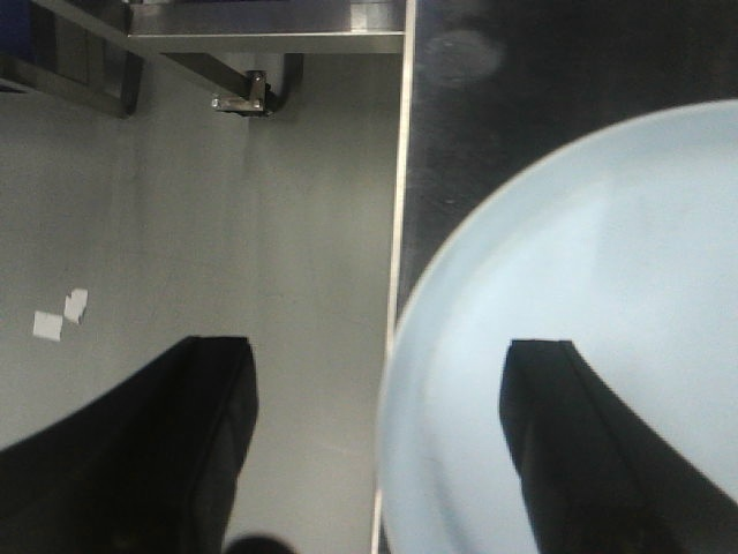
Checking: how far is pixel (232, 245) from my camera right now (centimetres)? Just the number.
112.8
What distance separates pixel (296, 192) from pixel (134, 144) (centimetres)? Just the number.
38.2
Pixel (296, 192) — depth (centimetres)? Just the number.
109.3
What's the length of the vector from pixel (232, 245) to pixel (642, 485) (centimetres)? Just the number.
109.0
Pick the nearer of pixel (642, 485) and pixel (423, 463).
pixel (642, 485)
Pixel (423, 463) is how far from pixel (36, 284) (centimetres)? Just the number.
130.6
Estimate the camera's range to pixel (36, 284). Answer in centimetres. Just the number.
126.1
